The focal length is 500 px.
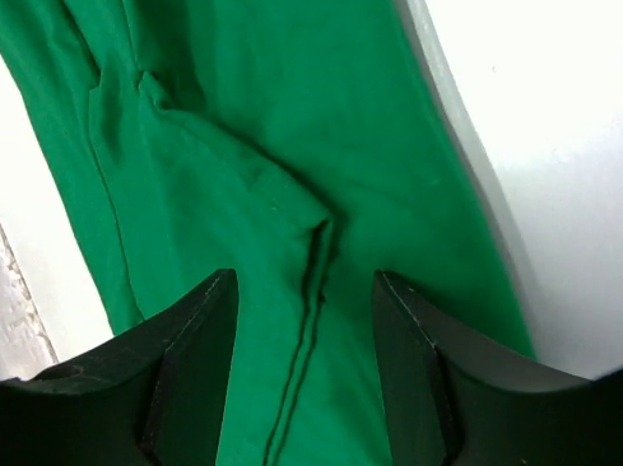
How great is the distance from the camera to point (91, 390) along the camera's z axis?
0.06 meters

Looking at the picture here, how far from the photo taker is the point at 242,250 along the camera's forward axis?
18.1 centimetres

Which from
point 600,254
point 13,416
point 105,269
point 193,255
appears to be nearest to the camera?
point 13,416

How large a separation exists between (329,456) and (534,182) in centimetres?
13.3

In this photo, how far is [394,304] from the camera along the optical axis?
113 millimetres

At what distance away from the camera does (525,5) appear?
109mm

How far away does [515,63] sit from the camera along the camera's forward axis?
0.12 m

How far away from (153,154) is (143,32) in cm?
4.3

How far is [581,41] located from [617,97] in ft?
0.05

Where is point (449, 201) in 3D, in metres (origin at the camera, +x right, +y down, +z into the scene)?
(0.037, -0.008, 0.134)

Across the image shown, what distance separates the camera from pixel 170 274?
0.23 meters

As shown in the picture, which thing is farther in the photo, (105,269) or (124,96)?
(105,269)

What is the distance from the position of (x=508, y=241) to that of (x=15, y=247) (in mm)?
365

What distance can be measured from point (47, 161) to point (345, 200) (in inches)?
7.91

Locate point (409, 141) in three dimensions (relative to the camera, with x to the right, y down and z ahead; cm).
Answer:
(2.7, -2.5, 13.6)

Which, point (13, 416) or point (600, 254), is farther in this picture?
point (600, 254)

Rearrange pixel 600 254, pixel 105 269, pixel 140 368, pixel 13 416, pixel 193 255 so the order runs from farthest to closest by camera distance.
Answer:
pixel 105 269 → pixel 193 255 → pixel 600 254 → pixel 140 368 → pixel 13 416

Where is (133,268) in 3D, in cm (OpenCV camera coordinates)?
(-8.9, 1.7, 25.0)

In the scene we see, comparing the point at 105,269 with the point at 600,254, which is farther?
the point at 105,269

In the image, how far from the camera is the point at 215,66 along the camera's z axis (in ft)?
0.56

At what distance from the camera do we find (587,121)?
0.11m

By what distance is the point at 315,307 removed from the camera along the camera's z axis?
17.1 centimetres
